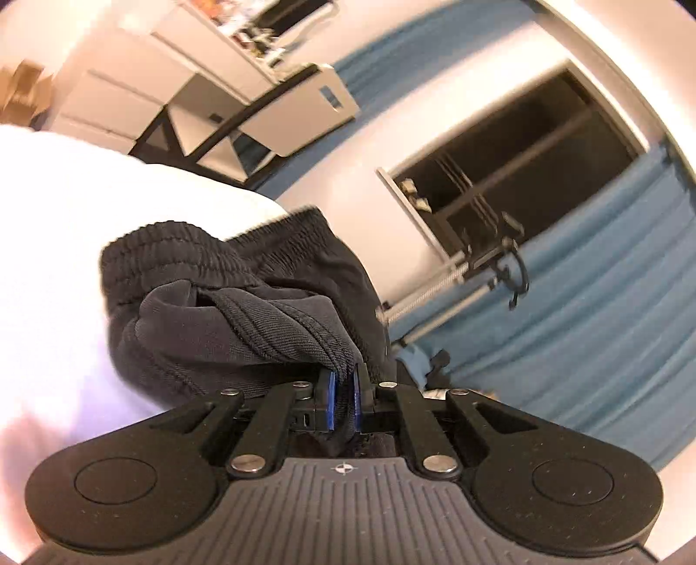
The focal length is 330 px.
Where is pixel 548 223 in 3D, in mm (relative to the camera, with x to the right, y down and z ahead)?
(1058, -357, 1439)

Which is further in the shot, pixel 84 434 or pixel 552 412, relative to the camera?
pixel 552 412

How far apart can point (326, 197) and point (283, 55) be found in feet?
2.668

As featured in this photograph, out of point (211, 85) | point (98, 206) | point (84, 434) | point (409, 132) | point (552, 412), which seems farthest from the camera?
point (409, 132)

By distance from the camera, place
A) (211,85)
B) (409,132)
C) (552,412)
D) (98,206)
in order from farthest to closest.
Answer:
(409,132) > (552,412) > (211,85) > (98,206)

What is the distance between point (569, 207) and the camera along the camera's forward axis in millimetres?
1391

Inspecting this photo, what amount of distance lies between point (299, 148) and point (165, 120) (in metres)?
0.532

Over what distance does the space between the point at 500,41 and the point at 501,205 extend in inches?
41.58

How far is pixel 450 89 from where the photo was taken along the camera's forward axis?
1.471 meters

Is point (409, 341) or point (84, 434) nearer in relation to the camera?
point (84, 434)

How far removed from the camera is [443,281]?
3.899 ft

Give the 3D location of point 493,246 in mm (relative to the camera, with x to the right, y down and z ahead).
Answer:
(556, -169, 1134)

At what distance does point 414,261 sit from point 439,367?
1.721 ft

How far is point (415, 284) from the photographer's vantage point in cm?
157.8

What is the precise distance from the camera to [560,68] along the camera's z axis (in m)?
1.280

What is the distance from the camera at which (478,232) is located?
1573 millimetres

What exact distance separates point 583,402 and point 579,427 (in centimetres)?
14.5

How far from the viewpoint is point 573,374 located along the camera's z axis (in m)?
1.285

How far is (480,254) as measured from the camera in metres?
1.157

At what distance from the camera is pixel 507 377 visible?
1404 mm

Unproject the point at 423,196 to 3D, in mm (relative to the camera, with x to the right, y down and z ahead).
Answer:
(424, -515, 1679)

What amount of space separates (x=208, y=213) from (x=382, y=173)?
1387mm

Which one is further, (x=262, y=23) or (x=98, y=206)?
(x=262, y=23)
